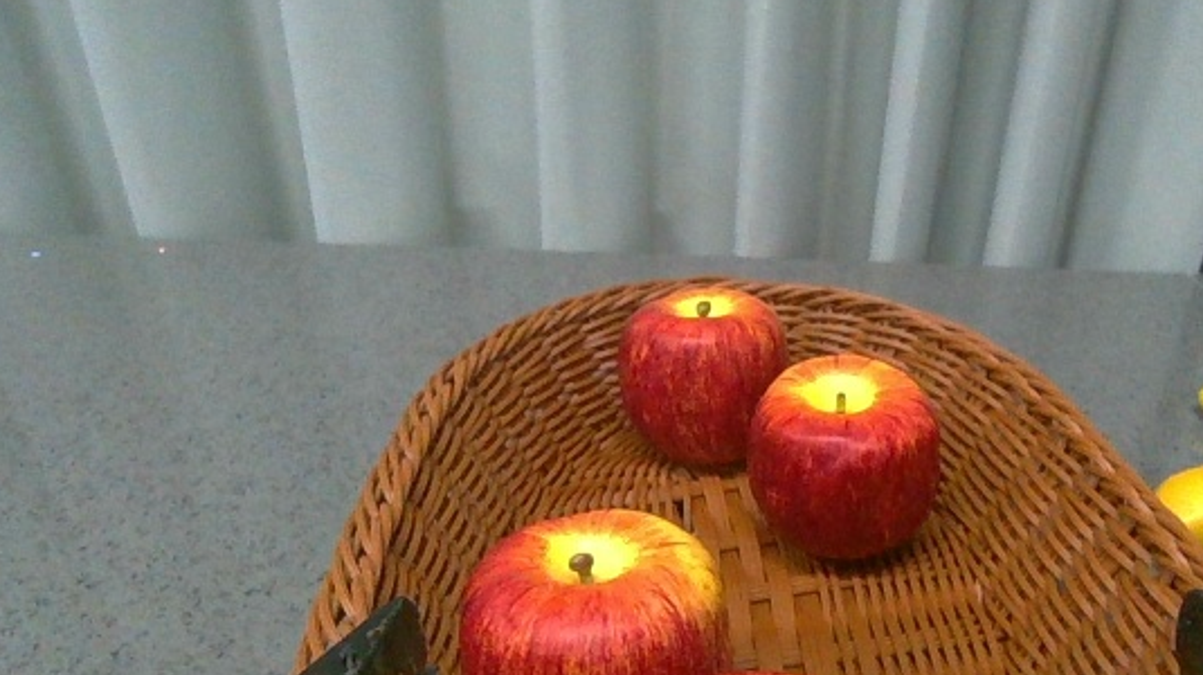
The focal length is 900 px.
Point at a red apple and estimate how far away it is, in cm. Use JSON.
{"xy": [700, 349], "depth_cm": 34.4}
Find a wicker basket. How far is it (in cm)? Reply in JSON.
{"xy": [1010, 640], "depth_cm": 29.5}
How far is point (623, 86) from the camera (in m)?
0.62
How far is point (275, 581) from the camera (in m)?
0.34
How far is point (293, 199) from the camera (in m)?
0.70
